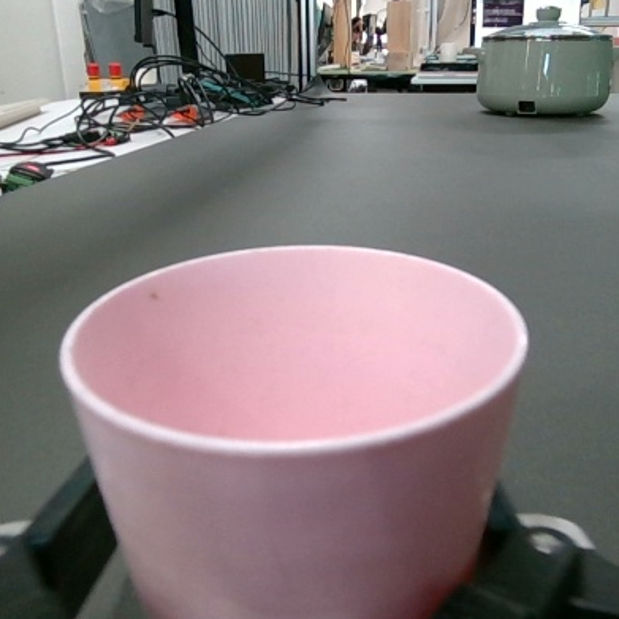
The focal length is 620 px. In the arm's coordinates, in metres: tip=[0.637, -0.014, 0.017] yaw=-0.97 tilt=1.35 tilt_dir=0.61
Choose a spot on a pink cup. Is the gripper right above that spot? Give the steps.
Pink cup: at (295, 407)
Where the gripper would land: (293, 532)
Error right in the picture ≈ 0.004 m
Error up in the picture ≈ -0.010 m, after correcting for the viewing angle (in raw pixels, the point is above the landing spot)
Picture right, in the arm's axes = (cos(yaw), sin(yaw)) = (cos(-0.97), sin(-0.97)) = (0.565, -0.825)
Picture up, in the arm's axes = (-sin(yaw), cos(yaw)) = (0.825, 0.565)
Move = error right · picture right + error up · picture up = 0.004 · (0.565, -0.825) + (-0.010) · (0.825, 0.565) = (-0.006, -0.009) m
Target = tip + move = (0.637, -0.014) + (-0.006, -0.009) = (0.631, -0.023) m
Distance to move = √((-0.006)² + (-0.009)²) = 0.011 m
Lined up (within 0.02 m)? 0.011 < 0.02, so yes
